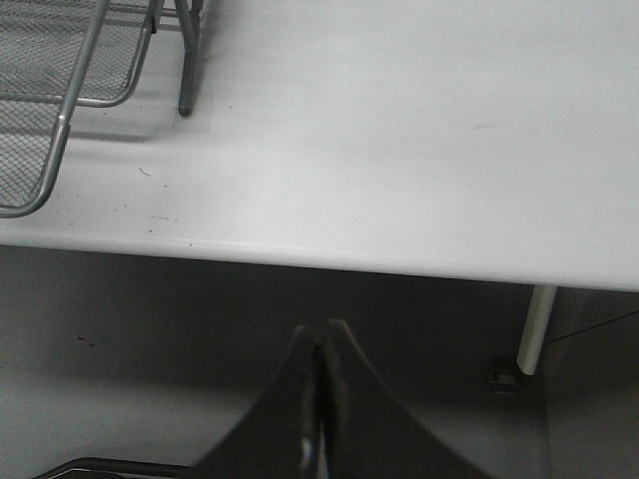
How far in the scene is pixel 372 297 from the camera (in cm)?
110.1

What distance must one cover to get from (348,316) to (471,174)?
0.740 m

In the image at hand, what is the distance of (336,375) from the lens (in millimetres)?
87

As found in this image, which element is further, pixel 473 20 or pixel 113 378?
pixel 113 378

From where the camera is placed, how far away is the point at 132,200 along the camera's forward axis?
0.375 metres

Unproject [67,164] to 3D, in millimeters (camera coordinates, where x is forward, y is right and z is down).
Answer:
(385, -194, -50)

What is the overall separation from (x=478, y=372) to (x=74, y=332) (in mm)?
872

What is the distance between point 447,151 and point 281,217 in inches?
5.69

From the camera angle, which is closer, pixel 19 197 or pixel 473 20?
pixel 19 197

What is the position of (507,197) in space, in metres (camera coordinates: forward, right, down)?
(0.381, 0.147, -0.024)

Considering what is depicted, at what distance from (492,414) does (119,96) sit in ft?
3.143

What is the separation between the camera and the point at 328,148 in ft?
1.296

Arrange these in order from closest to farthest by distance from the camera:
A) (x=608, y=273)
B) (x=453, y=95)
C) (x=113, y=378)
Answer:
(x=608, y=273) → (x=453, y=95) → (x=113, y=378)

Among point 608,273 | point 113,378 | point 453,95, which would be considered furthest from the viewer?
point 113,378

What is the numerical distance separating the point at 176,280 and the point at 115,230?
0.770m

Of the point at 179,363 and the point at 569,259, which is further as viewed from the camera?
the point at 179,363

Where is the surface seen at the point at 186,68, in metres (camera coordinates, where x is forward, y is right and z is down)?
(0.404, -0.106, -0.130)

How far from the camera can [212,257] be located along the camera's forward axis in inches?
14.41

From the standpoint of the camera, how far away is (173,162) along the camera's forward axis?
1.271ft

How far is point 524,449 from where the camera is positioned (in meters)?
0.988

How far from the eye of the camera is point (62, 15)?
427 millimetres

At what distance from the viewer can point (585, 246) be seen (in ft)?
1.205

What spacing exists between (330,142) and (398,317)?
759 mm
